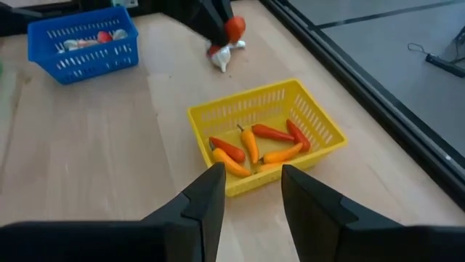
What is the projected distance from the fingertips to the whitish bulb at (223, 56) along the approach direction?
0.318 meters
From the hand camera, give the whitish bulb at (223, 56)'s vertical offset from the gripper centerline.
0.036 meters up
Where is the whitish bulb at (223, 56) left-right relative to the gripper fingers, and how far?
0.028 meters left
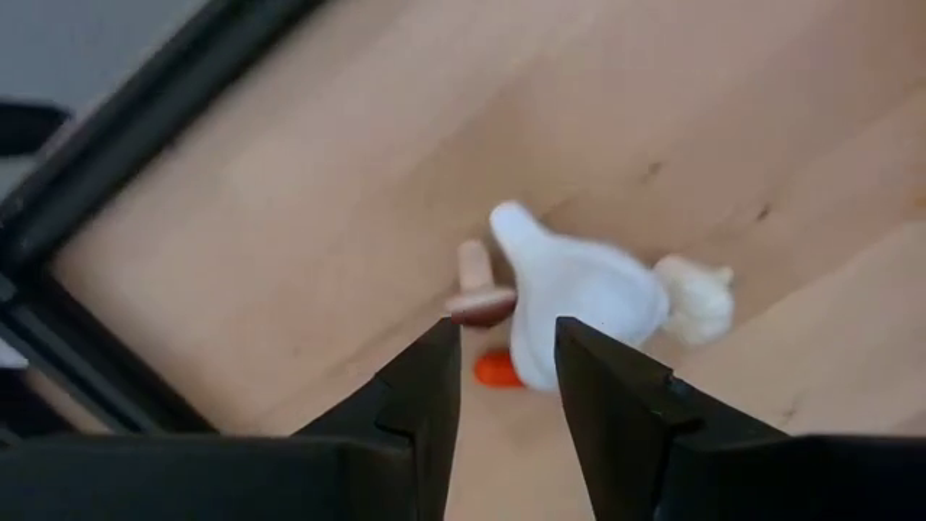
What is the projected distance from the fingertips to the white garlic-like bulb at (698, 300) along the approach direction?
0.061 meters
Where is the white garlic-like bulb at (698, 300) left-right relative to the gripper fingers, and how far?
0.075 meters right
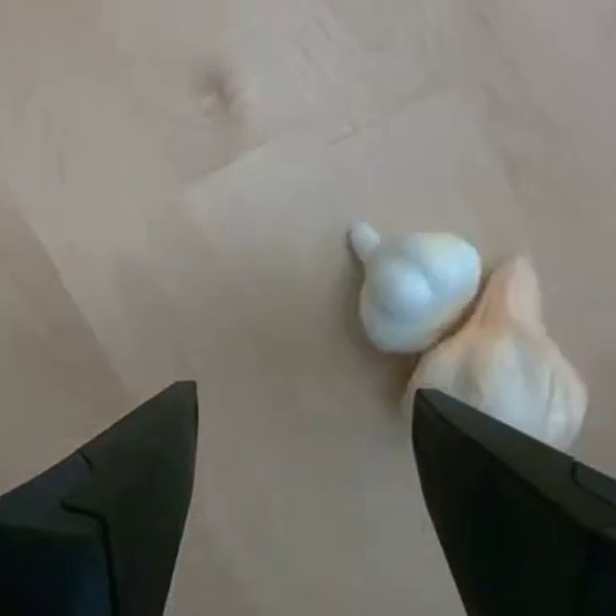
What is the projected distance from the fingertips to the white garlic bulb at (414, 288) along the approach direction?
0.042 meters
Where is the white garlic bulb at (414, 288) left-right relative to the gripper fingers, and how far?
0.030 meters right
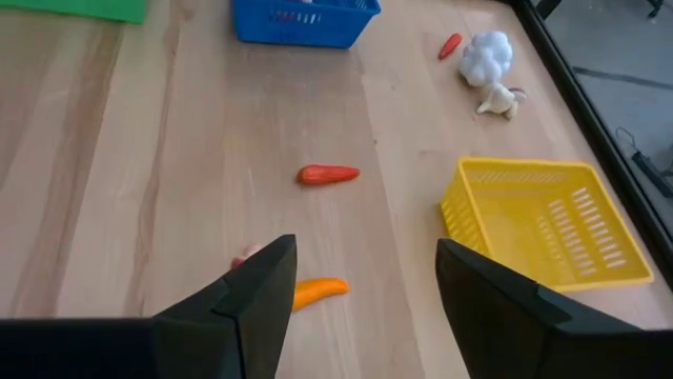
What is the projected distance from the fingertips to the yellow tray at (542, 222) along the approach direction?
0.213 meters
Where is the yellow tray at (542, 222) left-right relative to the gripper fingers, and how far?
0.195 meters right
